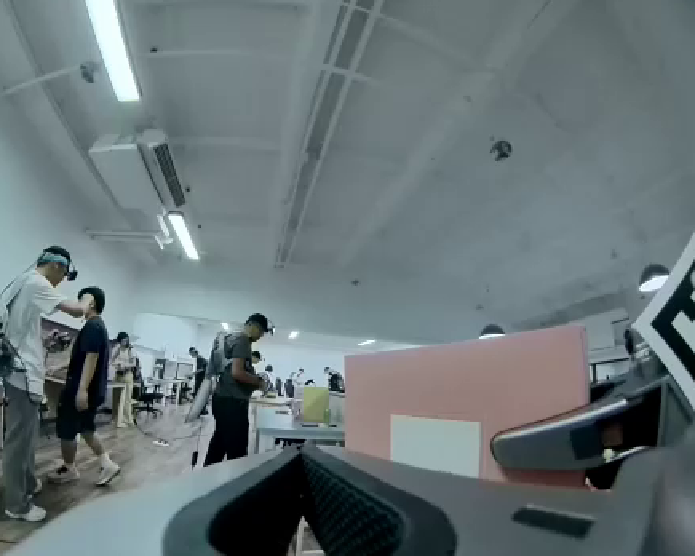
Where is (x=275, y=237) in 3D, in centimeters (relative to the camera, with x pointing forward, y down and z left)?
(377.8, -67.8, 112.4)

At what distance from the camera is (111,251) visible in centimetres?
278.0

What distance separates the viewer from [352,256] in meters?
4.633

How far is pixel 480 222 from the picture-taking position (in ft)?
11.934

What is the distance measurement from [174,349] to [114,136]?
4.671 metres

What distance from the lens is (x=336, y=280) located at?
16.379 feet

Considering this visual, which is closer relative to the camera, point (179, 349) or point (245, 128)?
point (245, 128)

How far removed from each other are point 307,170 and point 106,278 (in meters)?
3.503

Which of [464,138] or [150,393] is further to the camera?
[150,393]

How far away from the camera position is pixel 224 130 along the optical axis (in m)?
2.132

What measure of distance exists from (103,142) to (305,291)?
3906 mm

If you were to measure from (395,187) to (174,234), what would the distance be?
10.087ft

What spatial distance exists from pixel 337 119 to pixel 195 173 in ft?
5.778

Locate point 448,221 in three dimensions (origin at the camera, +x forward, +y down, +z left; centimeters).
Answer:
(367.5, -86.7, -151.1)

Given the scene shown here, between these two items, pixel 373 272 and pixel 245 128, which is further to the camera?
pixel 373 272

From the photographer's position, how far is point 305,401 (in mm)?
1906

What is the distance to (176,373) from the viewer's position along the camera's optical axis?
437.7 centimetres

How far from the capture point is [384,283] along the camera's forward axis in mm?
5285

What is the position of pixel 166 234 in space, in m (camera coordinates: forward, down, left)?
(2.545, -0.652, 2.222)

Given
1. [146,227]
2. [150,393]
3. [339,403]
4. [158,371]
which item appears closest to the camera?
[339,403]

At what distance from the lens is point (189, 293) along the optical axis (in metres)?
3.968

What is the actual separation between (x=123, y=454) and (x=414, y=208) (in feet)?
15.704

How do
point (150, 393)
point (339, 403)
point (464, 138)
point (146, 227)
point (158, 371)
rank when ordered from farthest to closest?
point (158, 371) → point (150, 393) → point (146, 227) → point (464, 138) → point (339, 403)
